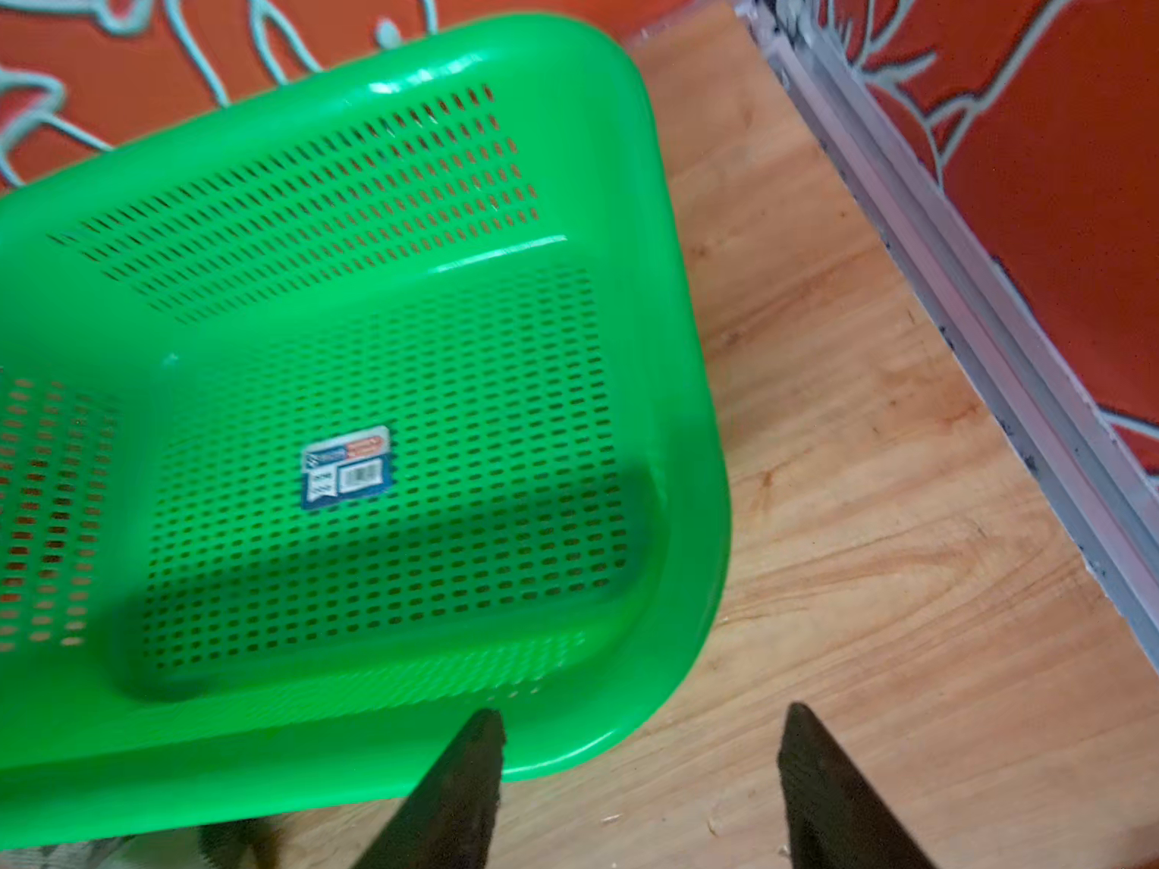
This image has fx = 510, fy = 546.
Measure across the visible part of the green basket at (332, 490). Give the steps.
Actual size ~ 26.8 cm
Edge pixels: (248, 101), (347, 801)
Size in the image = sqrt((347 - 248)**2 + (801 - 101)**2) = 707 px
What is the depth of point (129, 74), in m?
0.280
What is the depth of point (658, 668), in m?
0.132
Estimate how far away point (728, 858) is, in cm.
20.3
